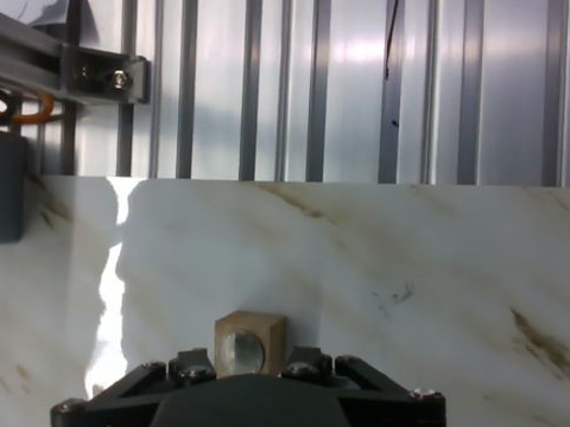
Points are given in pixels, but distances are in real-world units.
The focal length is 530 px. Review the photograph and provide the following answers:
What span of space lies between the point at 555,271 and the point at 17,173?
0.32m

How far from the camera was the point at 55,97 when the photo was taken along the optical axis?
33.0 cm

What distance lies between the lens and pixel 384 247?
0.29 meters

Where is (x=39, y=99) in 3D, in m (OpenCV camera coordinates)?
(-0.151, -0.071, 0.324)

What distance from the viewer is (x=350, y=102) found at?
0.992 feet

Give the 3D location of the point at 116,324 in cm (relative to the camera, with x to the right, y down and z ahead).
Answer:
(-10.4, 6.8, 32.7)

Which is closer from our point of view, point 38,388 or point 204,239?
point 204,239

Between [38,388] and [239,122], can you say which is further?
[38,388]

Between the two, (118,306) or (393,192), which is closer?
(393,192)

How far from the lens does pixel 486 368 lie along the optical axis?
0.28 metres

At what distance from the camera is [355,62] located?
30.2 cm

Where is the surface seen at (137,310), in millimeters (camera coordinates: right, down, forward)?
(-90, 59, 325)

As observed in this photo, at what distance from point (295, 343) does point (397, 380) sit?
58mm

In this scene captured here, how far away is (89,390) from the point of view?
13.04 inches

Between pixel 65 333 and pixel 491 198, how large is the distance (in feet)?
0.86

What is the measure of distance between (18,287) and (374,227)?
0.754ft

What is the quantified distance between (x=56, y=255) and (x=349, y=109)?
0.668ft

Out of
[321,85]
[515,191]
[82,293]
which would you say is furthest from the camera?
[82,293]

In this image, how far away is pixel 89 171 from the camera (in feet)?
1.10

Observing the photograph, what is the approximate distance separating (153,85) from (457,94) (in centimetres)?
17.7

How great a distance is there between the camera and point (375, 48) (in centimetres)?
30.0

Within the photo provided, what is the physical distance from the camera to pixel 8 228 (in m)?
0.33

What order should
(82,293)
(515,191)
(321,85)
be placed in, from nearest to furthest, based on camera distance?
(515,191)
(321,85)
(82,293)
